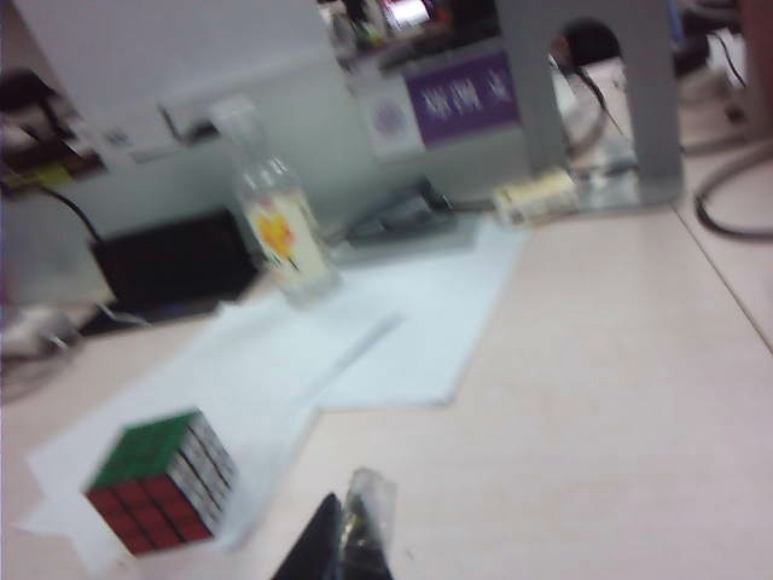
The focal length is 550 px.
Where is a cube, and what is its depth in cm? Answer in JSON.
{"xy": [160, 489], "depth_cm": 31.9}
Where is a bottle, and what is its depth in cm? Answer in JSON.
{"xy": [269, 192], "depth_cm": 53.3}
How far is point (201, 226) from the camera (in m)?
0.712
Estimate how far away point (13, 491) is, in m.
0.449
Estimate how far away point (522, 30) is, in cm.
55.3
